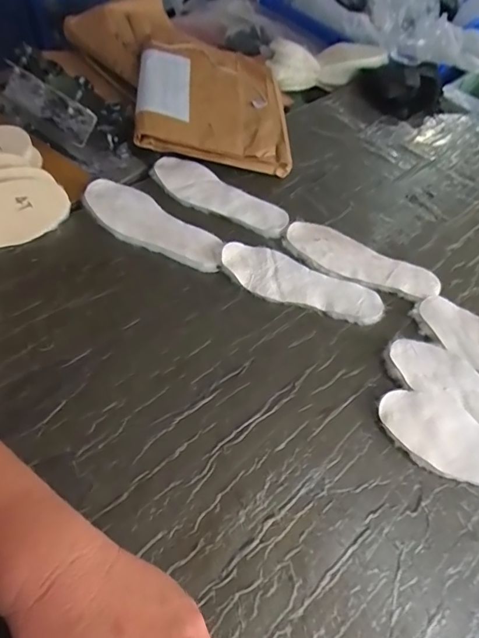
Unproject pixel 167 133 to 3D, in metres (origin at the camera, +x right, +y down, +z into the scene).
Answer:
(-0.125, -0.324, 0.768)

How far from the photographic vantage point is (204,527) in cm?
49.3

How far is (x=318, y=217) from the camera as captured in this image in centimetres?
78.9

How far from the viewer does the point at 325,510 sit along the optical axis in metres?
0.519

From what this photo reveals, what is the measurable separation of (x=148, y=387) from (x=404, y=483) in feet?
1.127

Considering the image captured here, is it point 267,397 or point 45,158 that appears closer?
point 267,397

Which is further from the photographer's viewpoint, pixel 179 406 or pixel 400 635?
pixel 179 406

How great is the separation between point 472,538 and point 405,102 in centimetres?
87.7

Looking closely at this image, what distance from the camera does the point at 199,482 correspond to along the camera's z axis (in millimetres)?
521

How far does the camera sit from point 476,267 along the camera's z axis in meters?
0.764

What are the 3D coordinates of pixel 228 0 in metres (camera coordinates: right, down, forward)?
(-0.032, -0.947, 1.310)

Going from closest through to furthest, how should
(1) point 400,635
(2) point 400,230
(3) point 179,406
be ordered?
(1) point 400,635
(3) point 179,406
(2) point 400,230

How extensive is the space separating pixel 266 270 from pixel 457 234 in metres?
0.382

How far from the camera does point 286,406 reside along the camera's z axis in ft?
1.937

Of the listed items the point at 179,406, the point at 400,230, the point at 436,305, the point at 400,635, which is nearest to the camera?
the point at 400,635

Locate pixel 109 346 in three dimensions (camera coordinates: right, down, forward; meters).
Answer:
(-0.179, 0.038, 0.605)

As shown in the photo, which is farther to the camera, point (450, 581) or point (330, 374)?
point (330, 374)

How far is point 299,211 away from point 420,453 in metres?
0.444

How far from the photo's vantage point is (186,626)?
22.5 centimetres

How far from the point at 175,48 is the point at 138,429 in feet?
2.631

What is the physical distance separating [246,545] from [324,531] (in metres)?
0.092

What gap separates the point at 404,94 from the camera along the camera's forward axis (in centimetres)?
98.2

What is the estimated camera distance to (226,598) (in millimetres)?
457
